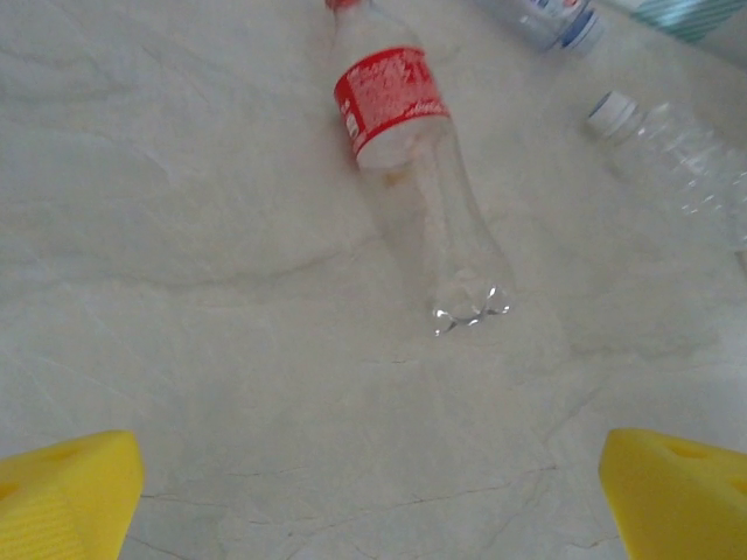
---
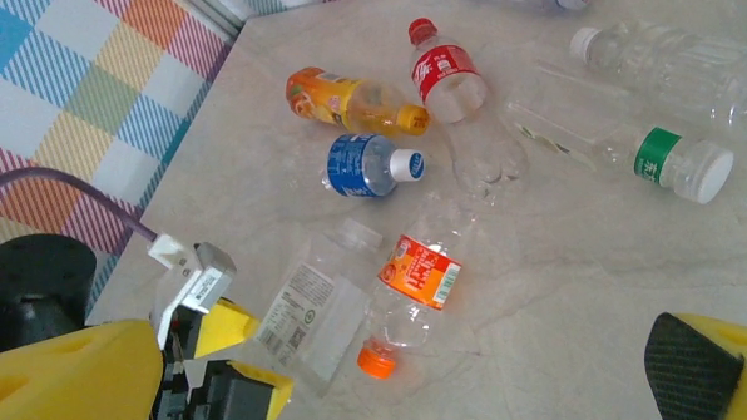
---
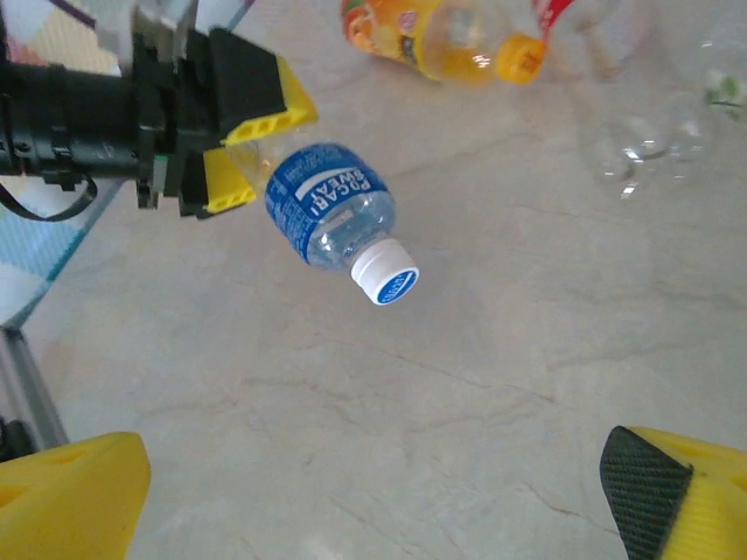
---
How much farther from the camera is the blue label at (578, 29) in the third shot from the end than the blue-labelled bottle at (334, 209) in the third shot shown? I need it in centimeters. 12.8 cm
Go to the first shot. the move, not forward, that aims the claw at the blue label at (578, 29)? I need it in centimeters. right: 16.7 cm / up: 9.4 cm
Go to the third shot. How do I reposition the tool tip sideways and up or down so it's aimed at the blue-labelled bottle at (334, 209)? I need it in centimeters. left: 1.9 cm / up: 0.3 cm
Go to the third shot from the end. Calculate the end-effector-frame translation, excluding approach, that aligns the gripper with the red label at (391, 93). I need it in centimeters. right: 1.4 cm / up: 5.4 cm
